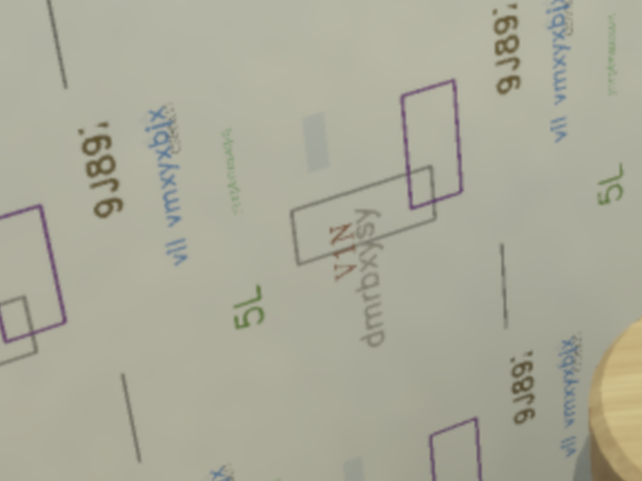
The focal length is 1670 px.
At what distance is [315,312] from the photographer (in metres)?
0.300

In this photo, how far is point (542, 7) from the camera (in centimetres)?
29.0

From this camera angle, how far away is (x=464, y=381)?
1.061 ft

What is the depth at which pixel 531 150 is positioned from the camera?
304mm

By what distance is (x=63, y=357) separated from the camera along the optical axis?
0.282 meters
